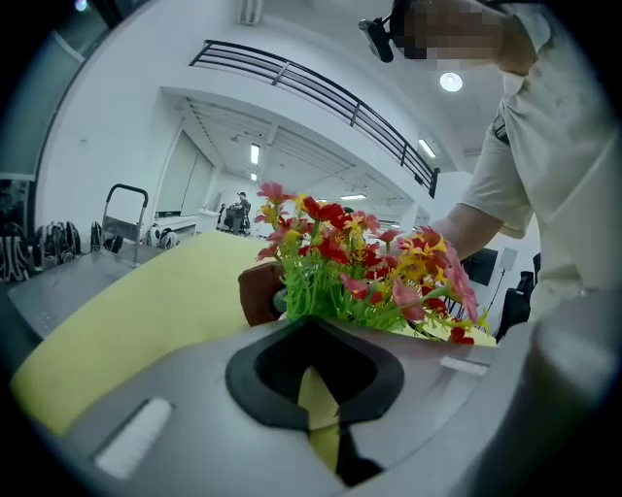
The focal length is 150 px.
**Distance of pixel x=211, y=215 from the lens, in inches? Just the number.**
148.2

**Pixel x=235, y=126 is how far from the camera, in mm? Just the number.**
2506

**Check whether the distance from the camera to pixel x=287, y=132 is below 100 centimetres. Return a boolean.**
False

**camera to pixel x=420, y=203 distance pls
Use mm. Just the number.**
3197

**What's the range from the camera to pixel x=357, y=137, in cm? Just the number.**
217.0

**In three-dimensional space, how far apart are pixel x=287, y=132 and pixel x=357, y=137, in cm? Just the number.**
135.4

